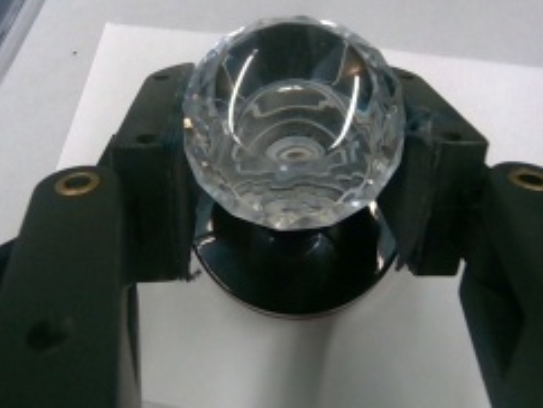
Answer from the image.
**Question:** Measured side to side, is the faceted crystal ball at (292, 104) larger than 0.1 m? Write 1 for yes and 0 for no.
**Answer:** 0

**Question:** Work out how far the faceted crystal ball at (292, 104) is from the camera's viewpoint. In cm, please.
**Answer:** 10.0 cm from the camera.

